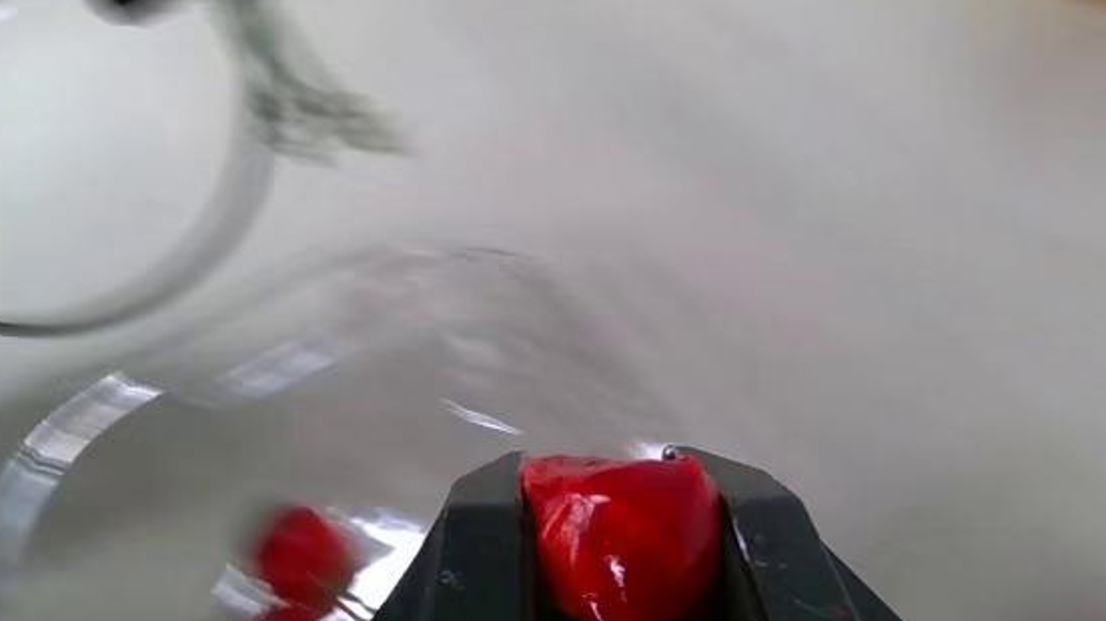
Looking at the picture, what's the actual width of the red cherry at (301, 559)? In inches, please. 1.1 inches
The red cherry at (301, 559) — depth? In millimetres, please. 244 millimetres
